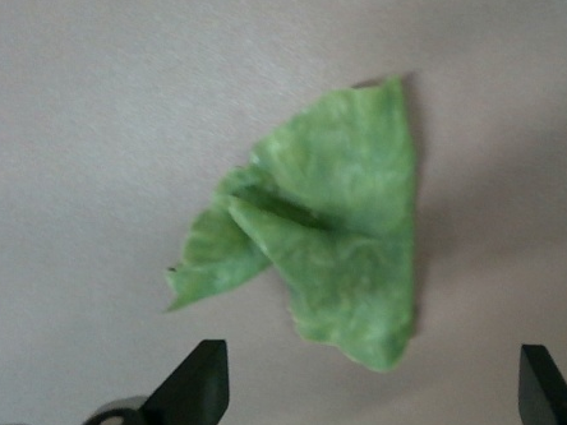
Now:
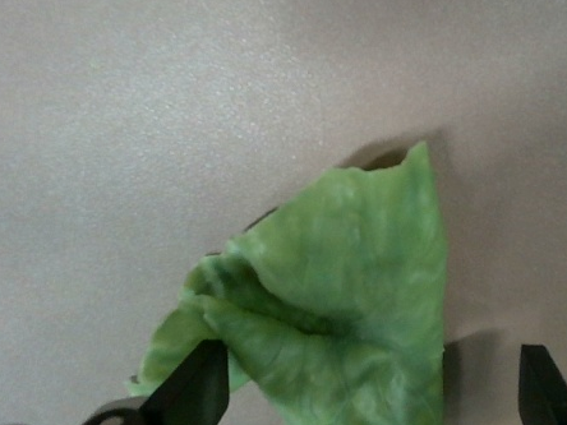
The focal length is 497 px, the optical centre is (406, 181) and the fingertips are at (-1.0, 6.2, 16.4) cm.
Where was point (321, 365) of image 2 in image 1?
[320, 248]
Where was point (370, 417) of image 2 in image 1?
[356, 292]
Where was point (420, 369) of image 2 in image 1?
[394, 253]
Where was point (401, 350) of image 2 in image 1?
[379, 237]
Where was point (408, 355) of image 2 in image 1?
[384, 241]
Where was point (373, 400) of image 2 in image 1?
[358, 277]
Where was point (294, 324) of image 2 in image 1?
[298, 220]
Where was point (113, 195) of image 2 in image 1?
[163, 120]
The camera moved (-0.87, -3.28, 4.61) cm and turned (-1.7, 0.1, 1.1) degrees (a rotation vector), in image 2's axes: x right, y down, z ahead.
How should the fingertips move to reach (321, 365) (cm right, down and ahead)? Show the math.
Same point in image 1: (320, 248)
Lens distortion: small
With the camera's turn undone = (320, 248) rotated by (1.7, -0.1, -1.1) degrees = (321, 235)
Disparity in y = 235 - 365 = -130 px
Pixels from centre = 235 - 181 = 54 px
Depth = (focal length · move down - pixels from centre · move ahead) / disparity = (497 · (-3.28) - 54 · 4.61) / (-130) = (-1630.16 - 248.94) / (-130) = -1879.1 / (-130) = 14.5 cm
Right of the camera = (x - centre x) · depth / focal length = (321 - 406) · 14.5 / 497 = -2.5 cm
Down from the camera = (y - centre y) · depth / focal length = (365 - 181) · 14.5 / 497 = 5.4 cm
Offset = (right, down, depth) - fingertips = (-2.5, 5.4, 14.5) - (-1.0, 6.2, 16.4) = (-1.5, -0.8, -1.9) cm
Would closing now pinch that exact spot? maybe
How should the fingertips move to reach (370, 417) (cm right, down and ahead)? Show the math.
Same point in image 1: (356, 292)
Lens distortion: small
With the camera's turn undone = (356, 292) rotated by (1.7, -0.1, -1.1) degrees = (357, 278)
Disparity in y = 278 - 417 = -139 px
Pixels from centre = 278 - 181 = 97 px
Depth = (focal length · move down - pixels from centre · move ahead) / disparity = (497 · (-3.28) - 97 · 4.61) / (-139) = (-1630.16 - 447.17) / (-139) = -2077.33 / (-139) = 14.9 cm
Right of the camera = (x - centre x) · depth / focal length = (370 - 406) · 14.9 / 497 = -1.1 cm
Down from the camera = (y - centre y) · depth / focal length = (417 - 181) · 14.9 / 497 = 7.1 cm
Offset = (right, down, depth) - fingertips = (-1.1, 7.1, 14.9) - (-1.0, 6.2, 16.4) = (-0.1, 0.9, -1.5) cm
Would closing now pinch that exact spot? yes
